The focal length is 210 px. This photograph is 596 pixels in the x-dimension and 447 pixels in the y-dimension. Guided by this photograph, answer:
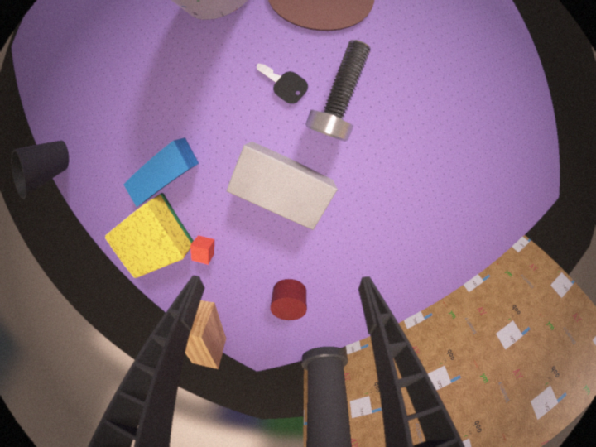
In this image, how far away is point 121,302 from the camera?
66.16 inches

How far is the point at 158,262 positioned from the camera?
216mm

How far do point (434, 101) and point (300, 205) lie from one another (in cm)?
17.4

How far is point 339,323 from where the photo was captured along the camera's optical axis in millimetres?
308

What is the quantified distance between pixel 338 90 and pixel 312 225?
11.8cm

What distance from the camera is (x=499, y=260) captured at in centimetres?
39.6

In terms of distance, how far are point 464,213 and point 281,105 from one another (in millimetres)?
250

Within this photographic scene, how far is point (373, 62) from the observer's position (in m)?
0.148

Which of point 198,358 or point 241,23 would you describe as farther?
point 198,358

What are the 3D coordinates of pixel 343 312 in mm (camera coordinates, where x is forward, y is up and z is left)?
(295, -133, -68)

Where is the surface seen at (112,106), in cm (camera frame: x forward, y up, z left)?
(15.9, 14.0, 22.2)

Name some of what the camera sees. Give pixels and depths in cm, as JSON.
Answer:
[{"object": "block", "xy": [281, 185], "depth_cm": 17.5}, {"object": "cube", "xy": [202, 249], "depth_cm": 22.0}, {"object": "cylinder", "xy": [289, 300], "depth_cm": 23.7}, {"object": "key", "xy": [285, 84], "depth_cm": 16.0}, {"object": "sponge", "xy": [150, 237], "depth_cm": 20.0}, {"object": "bolt", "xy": [341, 93], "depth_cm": 14.5}]

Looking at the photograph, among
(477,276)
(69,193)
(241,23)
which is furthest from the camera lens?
(477,276)

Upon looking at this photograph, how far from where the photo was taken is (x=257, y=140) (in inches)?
7.37

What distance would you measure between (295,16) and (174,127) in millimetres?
161

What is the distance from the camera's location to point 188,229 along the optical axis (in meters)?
0.234

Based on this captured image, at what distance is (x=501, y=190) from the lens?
0.647 feet

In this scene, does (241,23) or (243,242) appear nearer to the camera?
(241,23)
